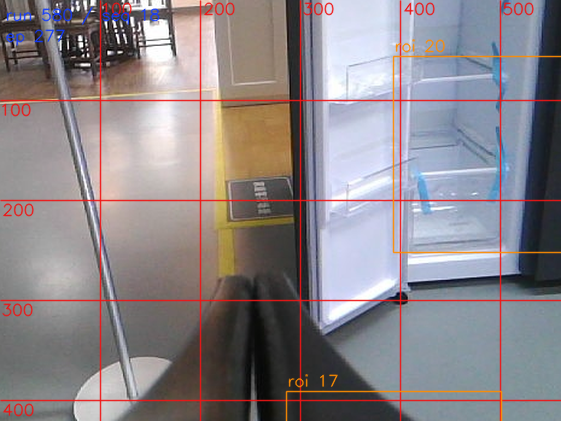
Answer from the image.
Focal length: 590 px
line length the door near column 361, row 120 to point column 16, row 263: 1.4 m
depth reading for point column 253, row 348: 0.1 m
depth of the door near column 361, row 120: 1.4 m
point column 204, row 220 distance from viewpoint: 2.4 m
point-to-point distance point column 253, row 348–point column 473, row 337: 1.7 m
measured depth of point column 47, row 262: 2.1 m
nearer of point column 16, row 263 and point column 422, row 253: point column 422, row 253
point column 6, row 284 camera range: 2.0 m
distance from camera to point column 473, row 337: 1.7 m
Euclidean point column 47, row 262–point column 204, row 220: 0.6 m
